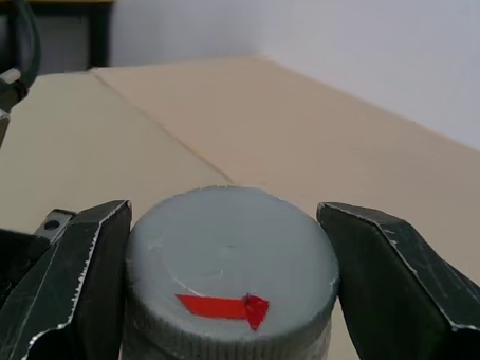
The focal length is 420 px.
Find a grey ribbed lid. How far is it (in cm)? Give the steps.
Position in the image: (232, 261)
Edge pixels: (128, 279), (336, 279)
Apparent span = 336 - 128 = 208 px
Actual span: about 4.1 cm
Distance = focal length * actual span / apparent span = 420 * 4.1 / 208 = 8.3 cm
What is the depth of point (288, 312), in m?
0.075
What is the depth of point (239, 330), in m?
0.072
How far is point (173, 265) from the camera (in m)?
0.083
